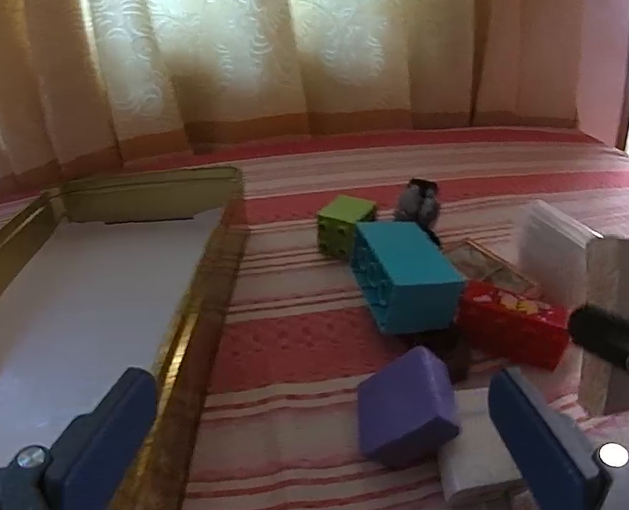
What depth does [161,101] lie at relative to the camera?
442mm

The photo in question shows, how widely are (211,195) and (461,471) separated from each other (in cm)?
27.1

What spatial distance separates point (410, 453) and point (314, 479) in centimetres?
4.1

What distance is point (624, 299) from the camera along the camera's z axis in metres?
0.125

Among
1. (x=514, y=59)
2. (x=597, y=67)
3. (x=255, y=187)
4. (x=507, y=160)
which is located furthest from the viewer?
(x=597, y=67)

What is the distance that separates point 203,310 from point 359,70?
417 mm

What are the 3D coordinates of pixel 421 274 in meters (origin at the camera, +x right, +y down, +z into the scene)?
(0.052, 0.010, 0.189)

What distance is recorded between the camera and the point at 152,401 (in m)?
0.100

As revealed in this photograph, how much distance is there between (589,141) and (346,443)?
66.8cm

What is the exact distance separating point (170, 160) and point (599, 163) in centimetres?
60.1

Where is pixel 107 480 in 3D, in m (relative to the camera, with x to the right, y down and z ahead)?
(-0.048, 0.051, 0.072)

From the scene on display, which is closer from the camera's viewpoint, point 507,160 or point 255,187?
point 255,187

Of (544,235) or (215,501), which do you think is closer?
(215,501)

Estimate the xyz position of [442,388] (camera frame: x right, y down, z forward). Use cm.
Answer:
(4.9, 5.2, 14.3)

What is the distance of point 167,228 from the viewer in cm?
32.4

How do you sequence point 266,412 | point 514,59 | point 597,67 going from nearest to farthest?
point 266,412
point 514,59
point 597,67

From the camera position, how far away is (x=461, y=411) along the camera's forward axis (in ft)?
0.486

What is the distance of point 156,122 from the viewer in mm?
458

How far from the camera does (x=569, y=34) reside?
0.498 metres

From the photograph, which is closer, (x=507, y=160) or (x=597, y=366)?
(x=597, y=366)

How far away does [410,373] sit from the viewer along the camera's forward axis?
0.154 meters

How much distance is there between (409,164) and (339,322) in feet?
0.889

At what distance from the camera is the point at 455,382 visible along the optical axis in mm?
187
